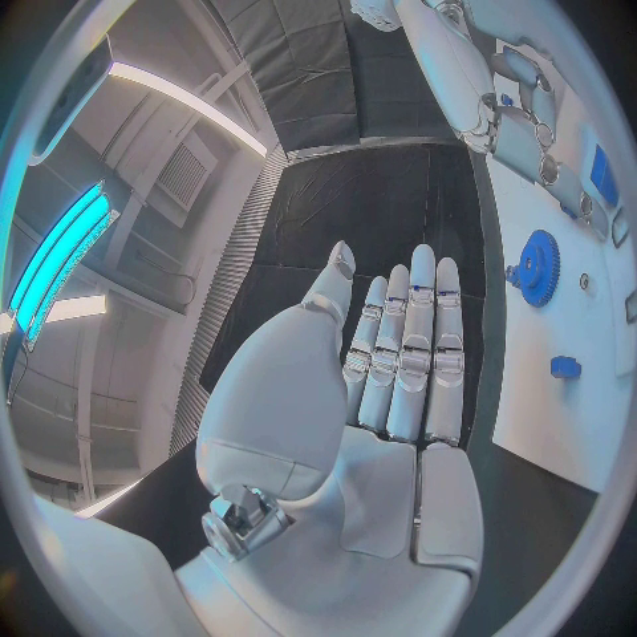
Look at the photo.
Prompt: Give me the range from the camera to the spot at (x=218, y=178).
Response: 1796 millimeters

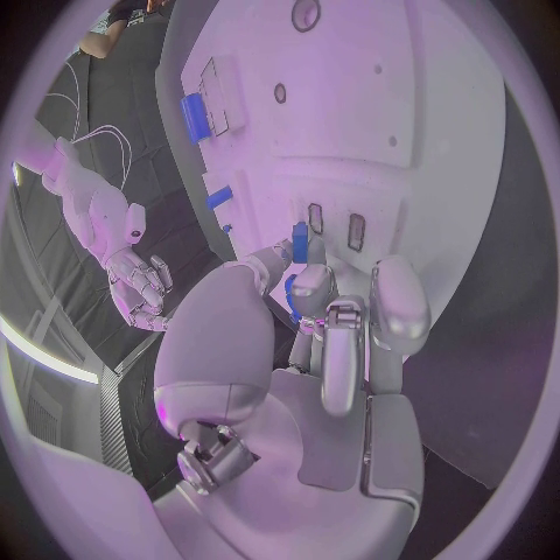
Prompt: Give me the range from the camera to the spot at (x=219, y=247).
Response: 540 millimeters

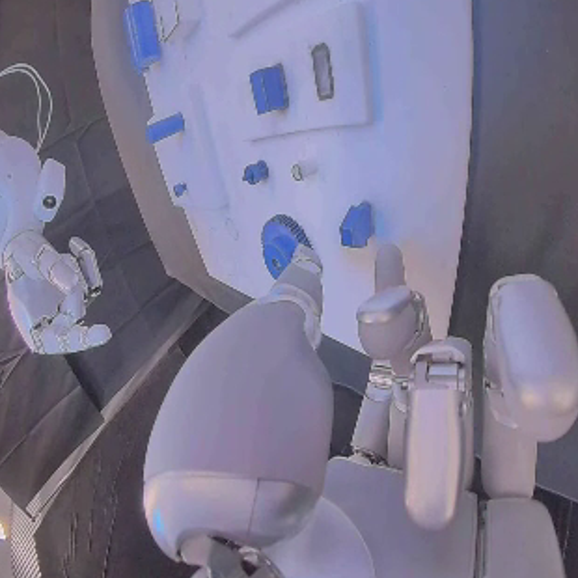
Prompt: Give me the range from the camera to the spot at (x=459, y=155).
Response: 100 millimeters

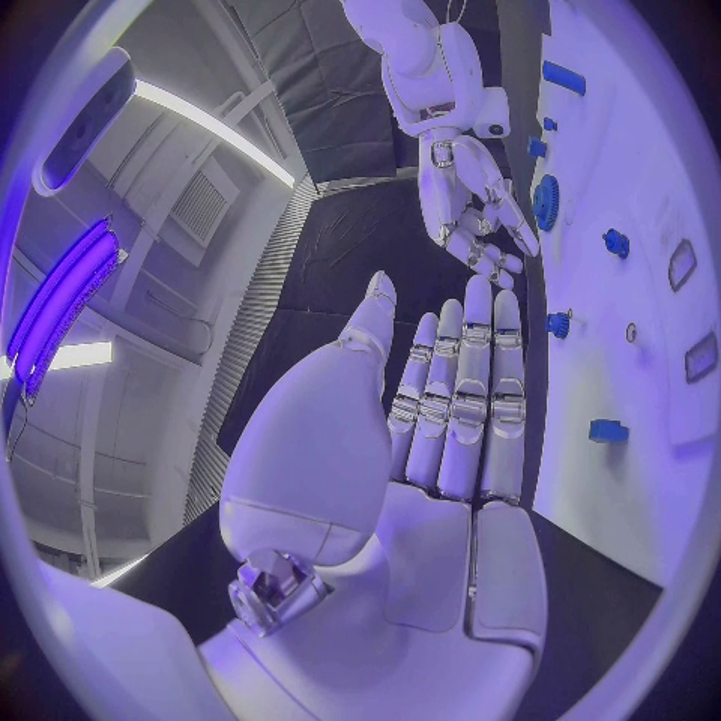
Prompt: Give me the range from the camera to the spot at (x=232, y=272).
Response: 1658 millimeters

